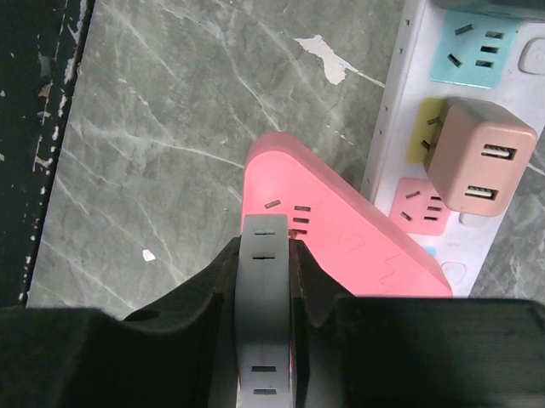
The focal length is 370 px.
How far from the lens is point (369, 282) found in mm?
191

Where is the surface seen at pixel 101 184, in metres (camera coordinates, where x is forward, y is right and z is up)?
(0.240, -0.110, 0.012)

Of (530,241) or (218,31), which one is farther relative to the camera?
(530,241)

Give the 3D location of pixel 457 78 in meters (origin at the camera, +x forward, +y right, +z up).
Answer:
(0.171, 0.088, 0.060)

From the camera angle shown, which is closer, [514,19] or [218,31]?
[514,19]

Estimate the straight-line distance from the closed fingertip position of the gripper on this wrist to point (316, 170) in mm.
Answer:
44

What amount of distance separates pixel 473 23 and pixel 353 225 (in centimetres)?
10.6

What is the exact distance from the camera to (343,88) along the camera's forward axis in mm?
206

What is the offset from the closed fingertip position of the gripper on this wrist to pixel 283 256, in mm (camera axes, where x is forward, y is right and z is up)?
(-27, 5, 1)

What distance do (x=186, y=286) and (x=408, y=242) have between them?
13.5cm

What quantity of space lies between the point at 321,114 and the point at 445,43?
7.3 centimetres

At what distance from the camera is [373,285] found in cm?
19.2

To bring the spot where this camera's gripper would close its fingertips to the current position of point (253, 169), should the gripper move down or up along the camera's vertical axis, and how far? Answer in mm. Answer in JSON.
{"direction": "up", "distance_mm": 33}

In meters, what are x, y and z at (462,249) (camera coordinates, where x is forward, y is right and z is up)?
(0.214, 0.112, -0.027)

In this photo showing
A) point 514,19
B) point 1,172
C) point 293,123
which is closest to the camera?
point 514,19

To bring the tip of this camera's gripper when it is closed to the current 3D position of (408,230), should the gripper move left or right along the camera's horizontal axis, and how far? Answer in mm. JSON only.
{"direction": "right", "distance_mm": 79}

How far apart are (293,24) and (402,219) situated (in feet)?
0.399

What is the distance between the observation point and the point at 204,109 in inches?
8.47

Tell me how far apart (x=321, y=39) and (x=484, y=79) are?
0.274 feet

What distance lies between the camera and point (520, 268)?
0.255 metres

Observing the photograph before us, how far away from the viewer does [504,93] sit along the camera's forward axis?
17.3cm

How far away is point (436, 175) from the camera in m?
0.168

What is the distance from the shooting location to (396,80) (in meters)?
0.181

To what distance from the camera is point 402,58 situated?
18.0 cm

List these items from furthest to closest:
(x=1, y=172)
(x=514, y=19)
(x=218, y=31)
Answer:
(x=1, y=172), (x=218, y=31), (x=514, y=19)

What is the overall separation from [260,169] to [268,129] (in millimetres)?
61

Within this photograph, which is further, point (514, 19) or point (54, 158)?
point (54, 158)
